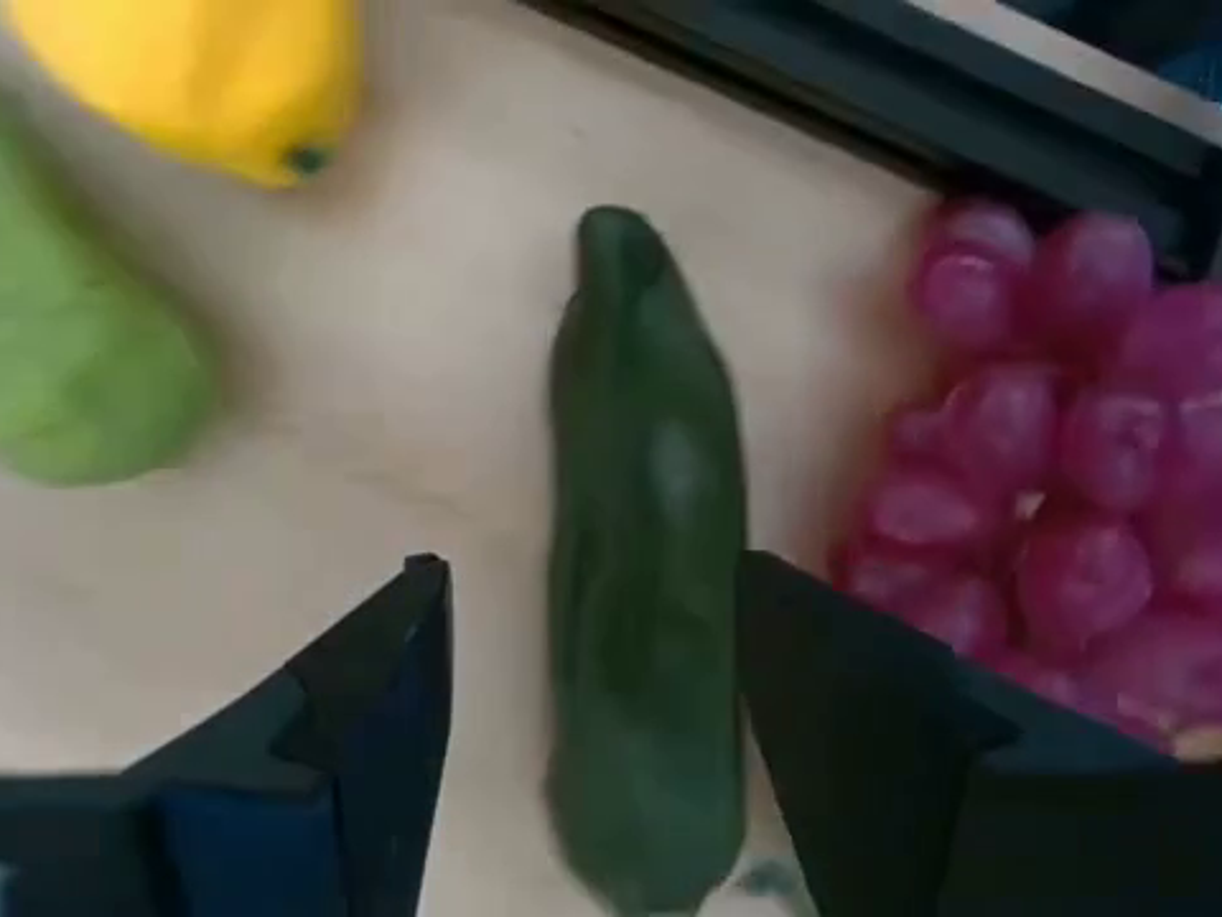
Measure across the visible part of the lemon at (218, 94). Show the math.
True size ~ 4.5 cm
Endpoints: (67, 94), (360, 94)
Size in the image = 360 - 67 = 293 px
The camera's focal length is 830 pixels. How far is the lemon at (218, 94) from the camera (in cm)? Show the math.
Depth = focal length * true size / size in the image = 830 * 4.5 / 293 = 12.7 cm
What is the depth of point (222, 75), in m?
0.124
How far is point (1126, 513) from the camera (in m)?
0.128
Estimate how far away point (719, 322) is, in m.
0.165
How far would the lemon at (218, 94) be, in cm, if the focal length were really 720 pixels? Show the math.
Depth = focal length * true size / size in the image = 720 * 4.5 / 293 = 11.1 cm
